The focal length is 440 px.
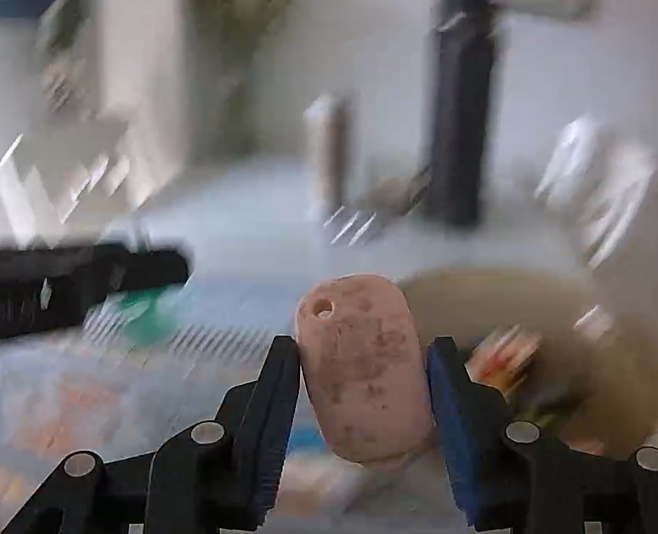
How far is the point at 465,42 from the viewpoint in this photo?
0.531 metres

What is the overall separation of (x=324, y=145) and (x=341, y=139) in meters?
0.028

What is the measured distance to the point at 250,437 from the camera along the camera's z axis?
0.265 ft

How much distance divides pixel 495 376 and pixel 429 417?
0.288 metres

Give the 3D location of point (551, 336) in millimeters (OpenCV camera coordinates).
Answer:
(225, 74, 402)

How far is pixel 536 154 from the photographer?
1032mm

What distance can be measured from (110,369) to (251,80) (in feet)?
2.697

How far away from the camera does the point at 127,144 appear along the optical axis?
35.33 inches

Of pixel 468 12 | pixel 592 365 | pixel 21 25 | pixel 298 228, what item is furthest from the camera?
pixel 21 25

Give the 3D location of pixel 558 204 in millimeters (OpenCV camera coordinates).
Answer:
(507, -133, 867)

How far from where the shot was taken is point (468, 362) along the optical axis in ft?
1.234

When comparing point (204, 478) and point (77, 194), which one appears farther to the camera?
point (77, 194)

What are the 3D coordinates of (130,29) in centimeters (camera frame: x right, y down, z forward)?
(-47.3, -54.0, 83.4)

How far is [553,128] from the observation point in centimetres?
98.9

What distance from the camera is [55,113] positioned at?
1.046 m

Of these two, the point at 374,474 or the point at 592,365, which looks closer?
the point at 374,474

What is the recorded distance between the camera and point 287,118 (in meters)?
1.052

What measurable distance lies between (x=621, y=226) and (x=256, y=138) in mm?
868

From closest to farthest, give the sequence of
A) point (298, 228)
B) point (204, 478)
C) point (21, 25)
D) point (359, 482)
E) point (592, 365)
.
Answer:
point (204, 478) < point (359, 482) < point (592, 365) < point (298, 228) < point (21, 25)

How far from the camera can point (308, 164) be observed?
39.34 inches

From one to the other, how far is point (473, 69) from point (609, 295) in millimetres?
1025

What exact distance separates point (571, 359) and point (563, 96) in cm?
85.4
